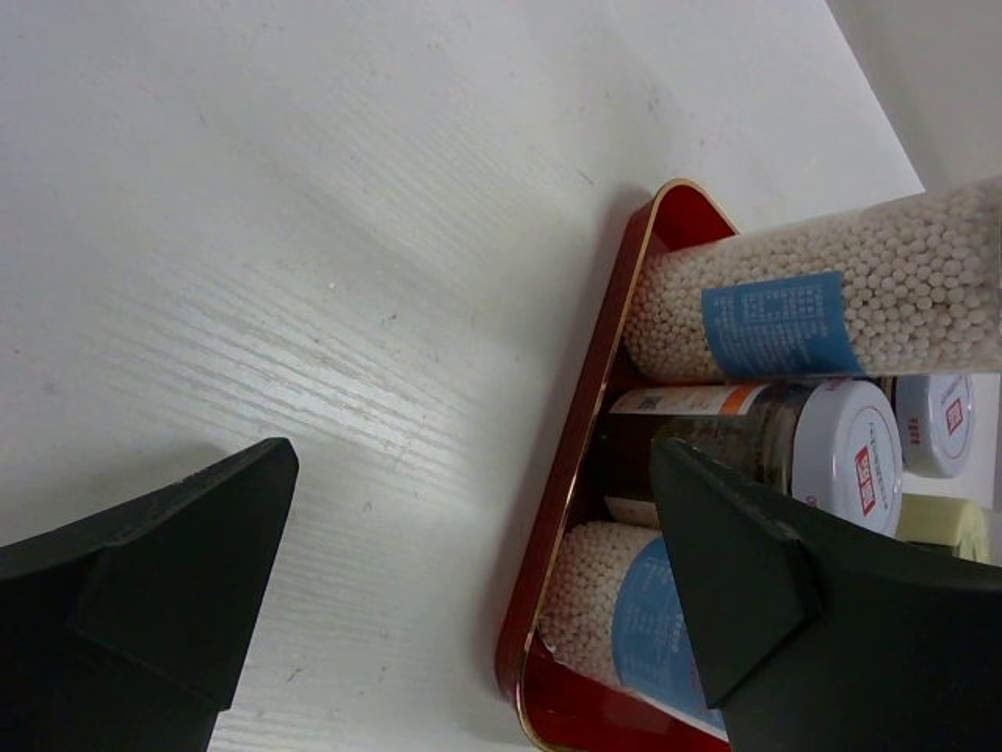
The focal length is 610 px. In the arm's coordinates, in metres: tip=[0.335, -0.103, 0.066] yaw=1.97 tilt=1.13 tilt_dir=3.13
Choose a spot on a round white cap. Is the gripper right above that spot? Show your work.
Round white cap: pixel (847, 442)
Spot straight below the gripper: (361, 450)
Offset right in the image ≈ 0.111 m
Offset up in the image ≈ 0.002 m
Image right, in the arm's axes = (cos(yaw), sin(yaw)) = (cos(1.97), sin(1.97)) = (-0.389, 0.921)
Image up, in the arm's axes = (-sin(yaw), cos(yaw)) = (-0.921, -0.389)
Move = offset right × image right + offset up × image up = 0.111 × (-0.389, 0.921) + 0.002 × (-0.921, -0.389) = (-0.045, 0.101) m
New position = tip + move = (0.335, -0.103) + (-0.045, 0.101) = (0.290, -0.002) m
Distance to move = √((-0.045)² + 0.101²) = 0.111 m
Lined up (within 0.02 m)? 0.111 ≥ 0.02, so no
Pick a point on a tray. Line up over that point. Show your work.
Tray: pixel (565, 712)
Spot straight below the gripper: (361, 450)
Offset right in the image ≈ 0.091 m
Offset up in the image ≈ -0.103 m
Image right, in the arm's axes = (cos(yaw), sin(yaw)) = (cos(1.97), sin(1.97)) = (-0.389, 0.921)
Image up, in the arm's axes = (-sin(yaw), cos(yaw)) = (-0.921, -0.389)
Move = offset right × image right + offset up × image up = 0.091 × (-0.389, 0.921) + (-0.103) × (-0.921, -0.389) = (0.059, 0.124) m
New position = tip + move = (0.335, -0.103) + (0.059, 0.124) = (0.394, 0.021) m
Distance to move = √(0.059² + 0.124²) = 0.137 m
Lined up already (within 0.02 m)? 0.137 ≥ 0.02, so no
